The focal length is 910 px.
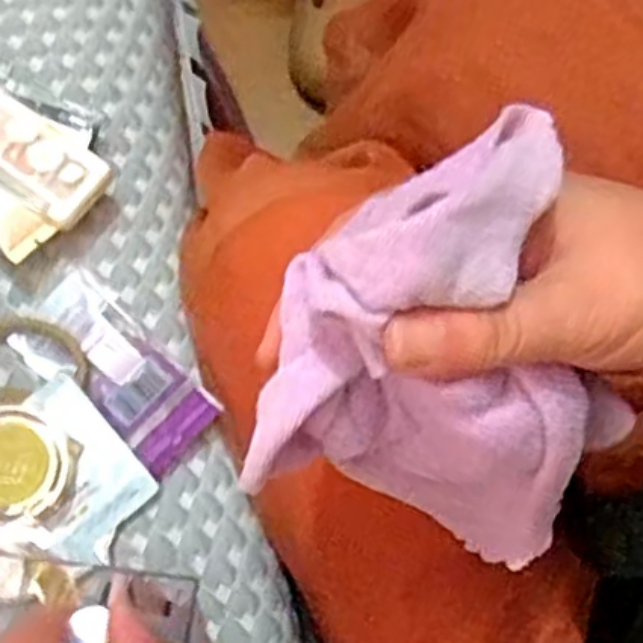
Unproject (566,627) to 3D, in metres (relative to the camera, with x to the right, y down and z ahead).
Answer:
(0.099, 0.124, 0.367)

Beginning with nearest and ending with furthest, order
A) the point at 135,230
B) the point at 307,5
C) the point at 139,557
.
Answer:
the point at 139,557
the point at 135,230
the point at 307,5

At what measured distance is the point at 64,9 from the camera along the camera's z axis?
475 millimetres

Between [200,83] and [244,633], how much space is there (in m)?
0.323

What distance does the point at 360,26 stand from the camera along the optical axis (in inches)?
25.92

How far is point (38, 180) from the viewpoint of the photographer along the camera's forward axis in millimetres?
418

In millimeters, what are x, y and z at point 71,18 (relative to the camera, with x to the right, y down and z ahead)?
(-128, -155, 475)

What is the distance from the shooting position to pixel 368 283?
0.766 feet

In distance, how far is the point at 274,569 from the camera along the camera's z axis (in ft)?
1.351

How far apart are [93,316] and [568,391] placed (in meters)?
0.235

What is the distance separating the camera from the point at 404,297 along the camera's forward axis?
235 millimetres

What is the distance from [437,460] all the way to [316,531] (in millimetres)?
119

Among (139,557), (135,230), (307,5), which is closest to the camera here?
(139,557)

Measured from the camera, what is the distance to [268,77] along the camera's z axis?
1087 mm

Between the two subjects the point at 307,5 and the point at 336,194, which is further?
the point at 307,5

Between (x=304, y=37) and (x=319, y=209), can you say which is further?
(x=304, y=37)

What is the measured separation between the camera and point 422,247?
229 mm

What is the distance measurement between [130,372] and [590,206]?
22.5 cm

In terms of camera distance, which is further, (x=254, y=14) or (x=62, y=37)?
(x=254, y=14)

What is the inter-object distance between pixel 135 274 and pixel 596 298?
0.245 metres

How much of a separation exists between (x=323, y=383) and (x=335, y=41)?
1.631ft

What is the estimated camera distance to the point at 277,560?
41.4 centimetres

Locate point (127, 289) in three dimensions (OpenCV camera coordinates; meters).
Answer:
(-0.091, -0.015, 0.430)
